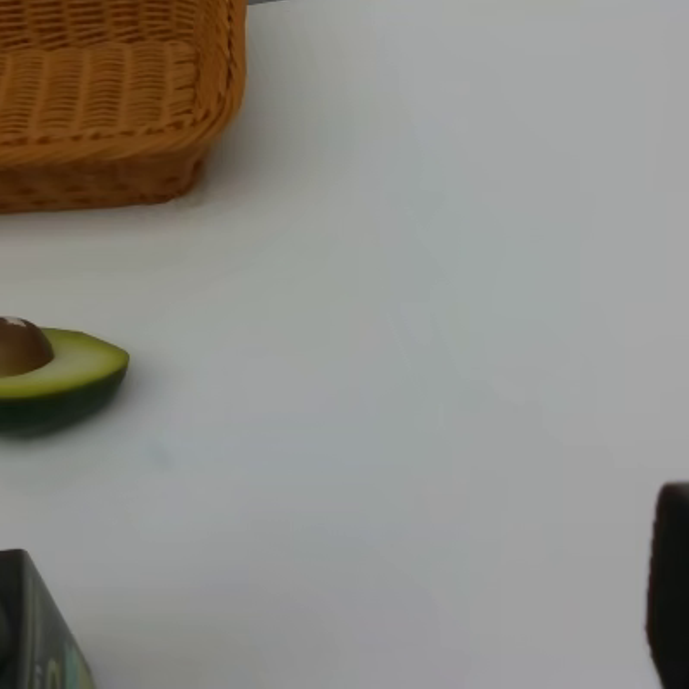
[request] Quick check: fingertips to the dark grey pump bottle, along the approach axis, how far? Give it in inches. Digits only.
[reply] 5
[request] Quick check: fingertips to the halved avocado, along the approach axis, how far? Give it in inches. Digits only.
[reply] 11
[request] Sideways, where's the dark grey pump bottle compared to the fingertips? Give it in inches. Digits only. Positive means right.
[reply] -3
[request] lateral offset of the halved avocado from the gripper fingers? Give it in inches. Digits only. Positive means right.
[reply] -4
